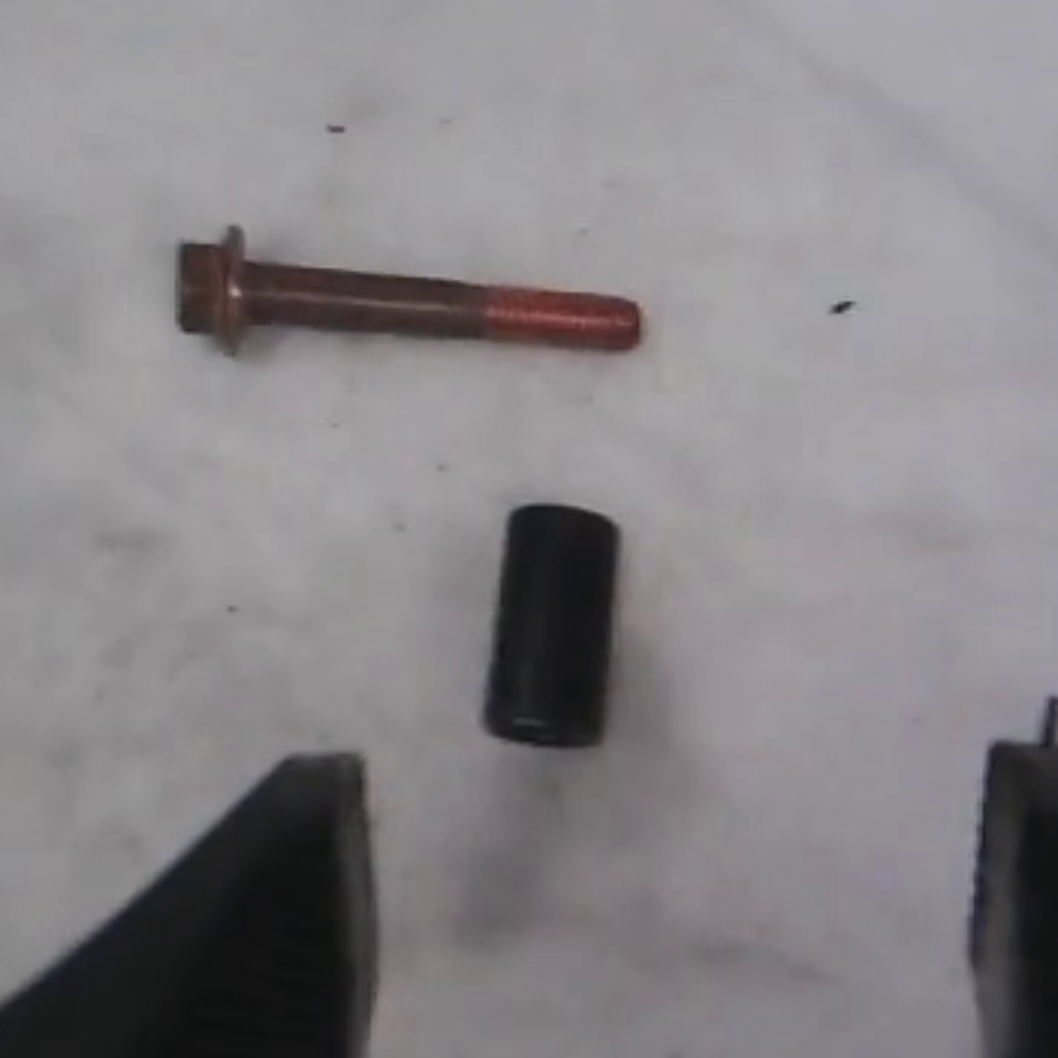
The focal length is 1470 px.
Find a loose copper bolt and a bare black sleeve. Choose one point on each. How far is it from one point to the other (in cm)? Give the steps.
Loose copper bolt: pixel (405, 299), depth ≈ 23.4 cm
Bare black sleeve: pixel (550, 622), depth ≈ 21.6 cm
Difference in the image plane ≈ 5.5 cm
Depth difference = 23.4 − 21.6 = 1.8 cm
Distance = √(difference in the image plane² + depth difference²) = √(5.5² + 1.8²) = 5.8 cm
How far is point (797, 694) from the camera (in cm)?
23.5
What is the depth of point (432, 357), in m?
0.24
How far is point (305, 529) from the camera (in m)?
0.23
